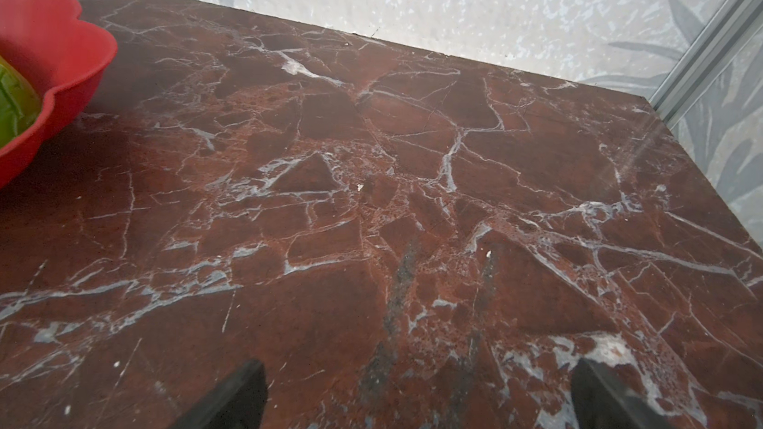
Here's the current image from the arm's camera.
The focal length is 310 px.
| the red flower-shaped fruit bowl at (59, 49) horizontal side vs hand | Left. |
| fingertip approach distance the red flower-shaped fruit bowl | 7.3 inches. |
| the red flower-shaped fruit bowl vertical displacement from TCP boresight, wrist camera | 2.9 inches up. |
